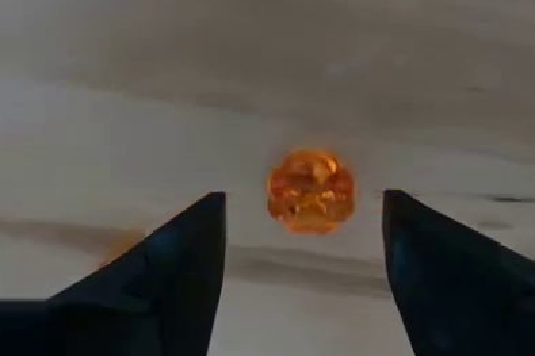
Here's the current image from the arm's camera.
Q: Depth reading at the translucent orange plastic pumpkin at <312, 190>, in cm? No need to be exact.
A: 11cm
